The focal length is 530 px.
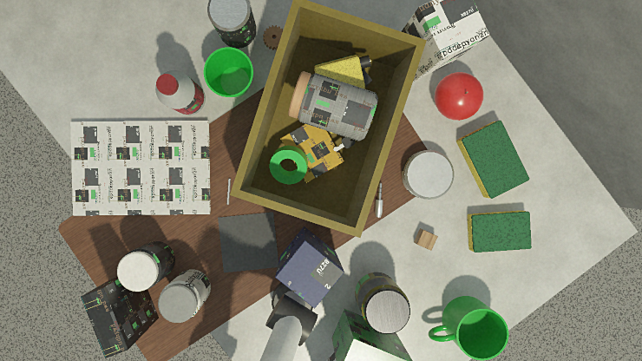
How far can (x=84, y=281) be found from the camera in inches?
69.11

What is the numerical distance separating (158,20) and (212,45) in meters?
0.103

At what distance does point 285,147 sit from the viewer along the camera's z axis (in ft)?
2.872

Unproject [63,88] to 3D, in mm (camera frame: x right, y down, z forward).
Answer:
(-452, -161, 919)

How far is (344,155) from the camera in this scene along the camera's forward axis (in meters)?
0.935

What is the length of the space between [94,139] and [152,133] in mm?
100

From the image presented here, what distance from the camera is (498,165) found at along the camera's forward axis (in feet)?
2.995

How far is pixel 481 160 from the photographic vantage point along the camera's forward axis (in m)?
0.911

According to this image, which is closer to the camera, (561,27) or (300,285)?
(300,285)

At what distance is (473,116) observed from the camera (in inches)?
37.32

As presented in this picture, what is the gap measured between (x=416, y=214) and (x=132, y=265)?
0.489 meters

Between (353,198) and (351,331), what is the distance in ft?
0.743

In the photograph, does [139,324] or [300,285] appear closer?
[300,285]

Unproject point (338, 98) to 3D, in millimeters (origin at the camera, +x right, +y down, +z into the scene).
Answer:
(25, -117, 762)

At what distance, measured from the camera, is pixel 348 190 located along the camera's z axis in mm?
937

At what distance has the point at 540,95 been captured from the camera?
1.090m

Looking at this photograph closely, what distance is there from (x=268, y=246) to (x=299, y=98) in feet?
0.974

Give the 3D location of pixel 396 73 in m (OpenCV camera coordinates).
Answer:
(0.127, -0.181, 0.904)

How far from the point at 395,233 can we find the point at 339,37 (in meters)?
0.350

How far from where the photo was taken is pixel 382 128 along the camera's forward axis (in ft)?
2.765
